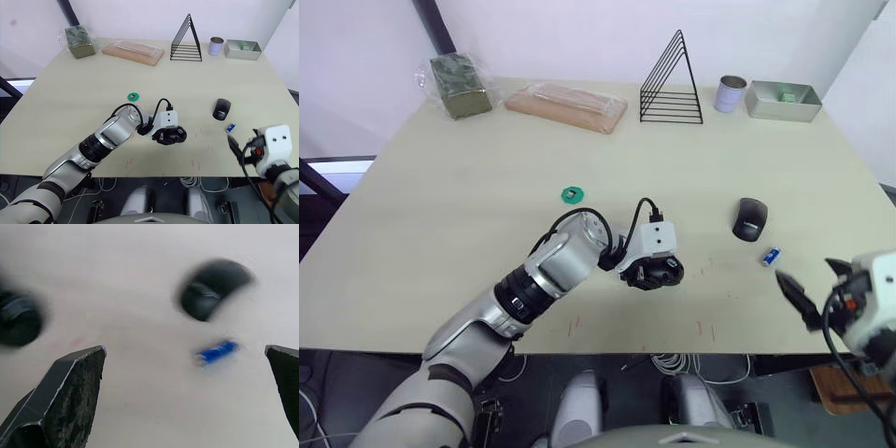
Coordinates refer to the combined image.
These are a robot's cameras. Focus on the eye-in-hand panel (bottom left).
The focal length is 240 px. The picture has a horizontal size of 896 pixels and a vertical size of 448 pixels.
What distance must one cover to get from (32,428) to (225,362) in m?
0.188

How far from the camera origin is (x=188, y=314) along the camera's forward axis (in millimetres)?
261

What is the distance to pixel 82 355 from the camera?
79mm

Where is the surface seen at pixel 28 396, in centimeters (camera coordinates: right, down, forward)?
(-3.2, 1.6, 6.3)

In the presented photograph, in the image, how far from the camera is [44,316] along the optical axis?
0.244 m

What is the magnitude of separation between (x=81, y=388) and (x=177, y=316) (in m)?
0.194

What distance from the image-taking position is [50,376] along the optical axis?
0.068 metres

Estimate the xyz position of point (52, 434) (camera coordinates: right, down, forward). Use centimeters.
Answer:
(-2.4, 2.5, 5.9)

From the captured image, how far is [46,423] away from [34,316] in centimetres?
19.8

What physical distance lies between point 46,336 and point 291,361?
0.214m

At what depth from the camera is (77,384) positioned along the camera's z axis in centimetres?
7.3

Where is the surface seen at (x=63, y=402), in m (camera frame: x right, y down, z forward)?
(-0.024, 0.018, 0.065)

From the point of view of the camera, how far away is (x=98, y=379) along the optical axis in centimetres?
9.5

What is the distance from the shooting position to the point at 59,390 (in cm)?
6.3

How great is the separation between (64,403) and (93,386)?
2.4 centimetres

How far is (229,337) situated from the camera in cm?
24.2

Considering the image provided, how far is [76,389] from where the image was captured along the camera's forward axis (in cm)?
7.2
